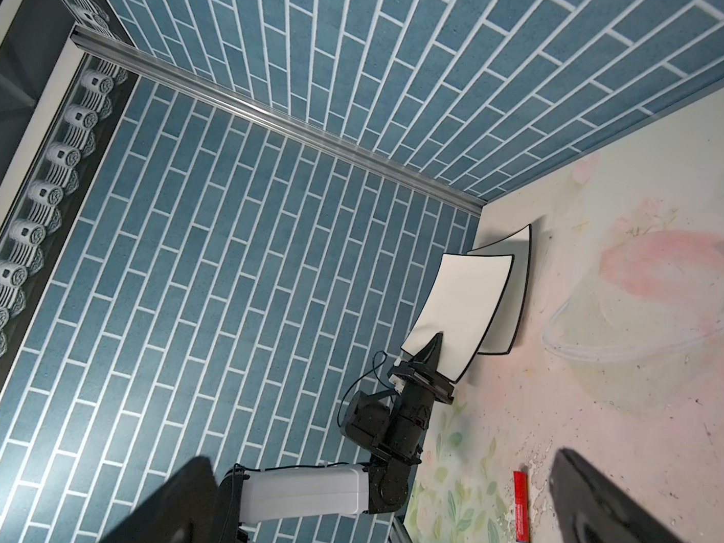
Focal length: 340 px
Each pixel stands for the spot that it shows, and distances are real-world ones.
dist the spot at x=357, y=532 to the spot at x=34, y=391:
714 millimeters
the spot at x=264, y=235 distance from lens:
798 millimeters
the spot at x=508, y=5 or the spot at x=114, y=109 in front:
The spot at x=508, y=5
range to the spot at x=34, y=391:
692 millimeters
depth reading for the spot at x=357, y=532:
789 millimeters
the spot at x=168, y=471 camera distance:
725 millimeters
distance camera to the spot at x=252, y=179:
804 millimeters
